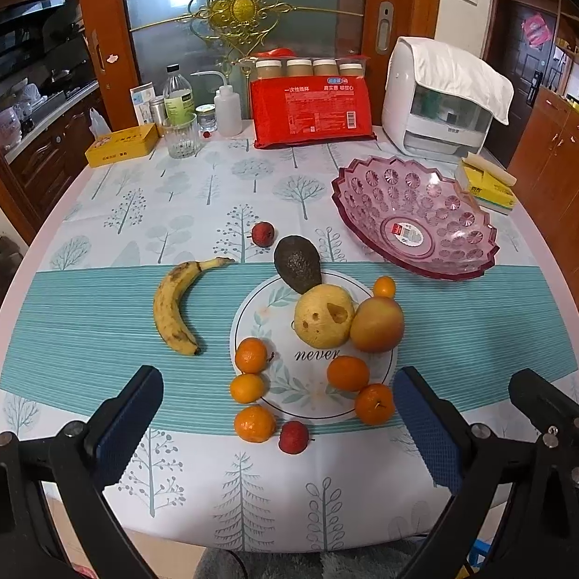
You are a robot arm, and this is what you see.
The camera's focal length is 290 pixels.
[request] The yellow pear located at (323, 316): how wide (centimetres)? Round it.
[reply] Around 6 cm, I'd say.
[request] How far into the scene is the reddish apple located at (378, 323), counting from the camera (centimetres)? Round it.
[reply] Depth: 28 cm.
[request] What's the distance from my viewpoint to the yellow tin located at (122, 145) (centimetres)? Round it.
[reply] Roughly 57 cm.
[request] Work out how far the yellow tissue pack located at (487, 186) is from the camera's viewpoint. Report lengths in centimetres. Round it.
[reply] About 45 cm from the camera.
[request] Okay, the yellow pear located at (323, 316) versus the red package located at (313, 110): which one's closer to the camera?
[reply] Looks like the yellow pear.
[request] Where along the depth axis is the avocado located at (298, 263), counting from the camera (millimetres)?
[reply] Depth: 343 mm.
